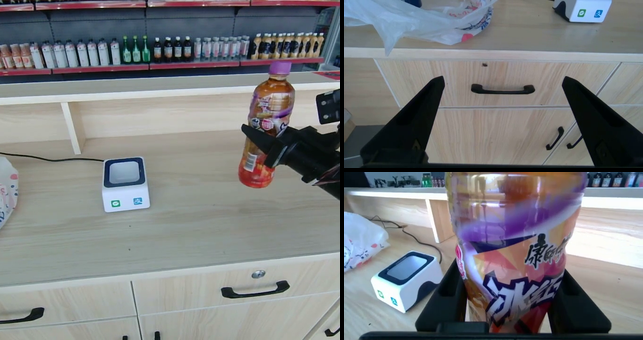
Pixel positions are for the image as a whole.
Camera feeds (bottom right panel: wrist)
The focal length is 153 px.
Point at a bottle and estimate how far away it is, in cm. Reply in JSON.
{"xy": [517, 251], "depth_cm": 6.4}
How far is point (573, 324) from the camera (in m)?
0.065
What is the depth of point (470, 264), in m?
0.074
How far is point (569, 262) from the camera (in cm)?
41.1
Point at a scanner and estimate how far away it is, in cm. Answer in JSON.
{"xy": [407, 280], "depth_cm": 28.7}
